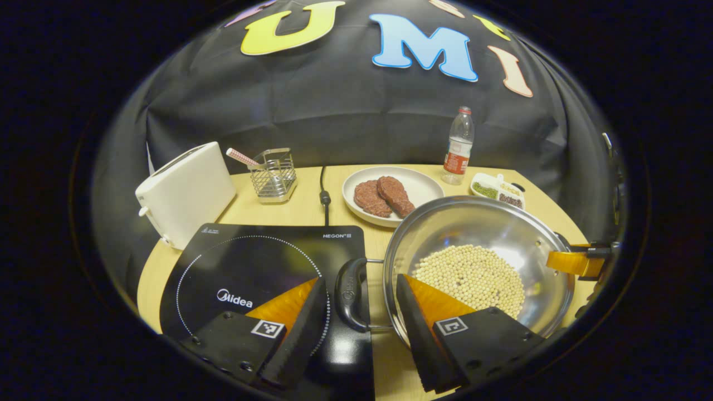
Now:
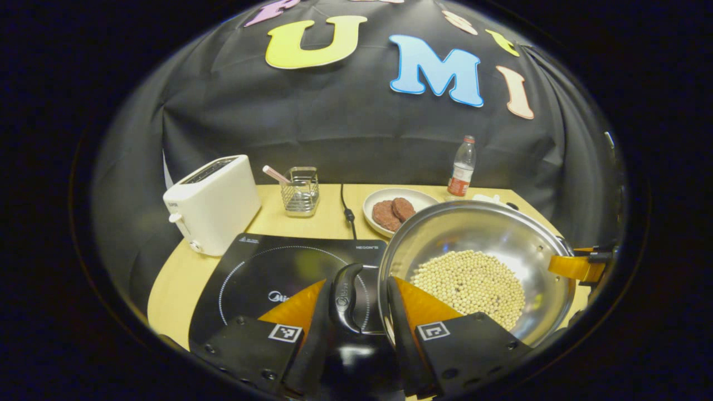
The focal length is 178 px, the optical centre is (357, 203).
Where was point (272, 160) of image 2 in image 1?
[248, 146]
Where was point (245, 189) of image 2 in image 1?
[217, 177]
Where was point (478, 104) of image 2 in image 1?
[472, 79]
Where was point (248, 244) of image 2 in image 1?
[209, 235]
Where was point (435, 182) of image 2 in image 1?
[430, 160]
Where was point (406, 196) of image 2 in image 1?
[394, 174]
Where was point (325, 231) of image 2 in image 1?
[299, 217]
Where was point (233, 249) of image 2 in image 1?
[195, 241]
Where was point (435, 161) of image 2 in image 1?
[428, 137]
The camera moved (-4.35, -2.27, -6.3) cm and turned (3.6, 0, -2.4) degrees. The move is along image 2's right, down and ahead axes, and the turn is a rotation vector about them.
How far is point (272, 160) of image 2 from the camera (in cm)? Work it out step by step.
In image 1: (248, 146)
Lens distortion: too large to triangulate
Depth ≈ 53.9 cm
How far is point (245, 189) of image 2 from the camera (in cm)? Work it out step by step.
In image 1: (217, 177)
Lens distortion: too large to triangulate
Depth ≈ 37.0 cm
